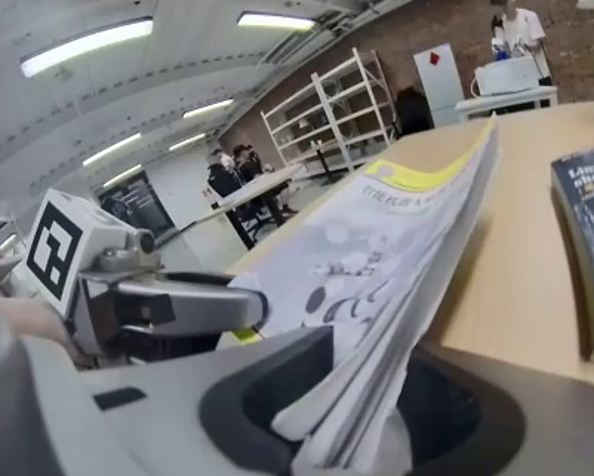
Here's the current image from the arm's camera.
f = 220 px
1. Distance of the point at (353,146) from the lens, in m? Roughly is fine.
4.5
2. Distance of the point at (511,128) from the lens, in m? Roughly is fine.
0.4
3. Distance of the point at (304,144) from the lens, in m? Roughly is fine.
5.1
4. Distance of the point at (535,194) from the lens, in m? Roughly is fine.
0.2
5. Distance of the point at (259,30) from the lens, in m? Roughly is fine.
2.8
